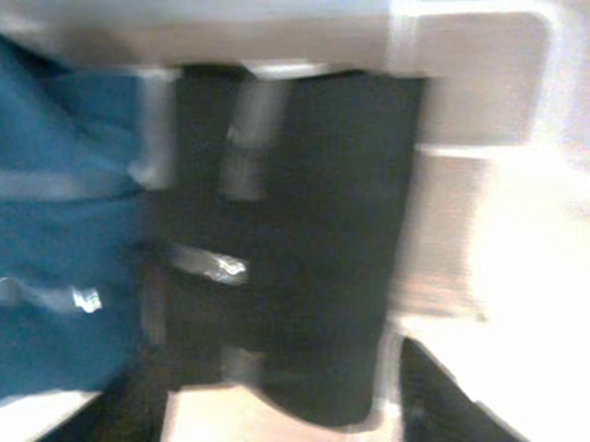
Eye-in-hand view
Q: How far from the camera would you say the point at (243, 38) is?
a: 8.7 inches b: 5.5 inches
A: a
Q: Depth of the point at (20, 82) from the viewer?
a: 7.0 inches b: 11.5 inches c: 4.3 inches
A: a
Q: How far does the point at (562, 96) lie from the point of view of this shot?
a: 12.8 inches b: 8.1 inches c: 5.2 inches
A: b
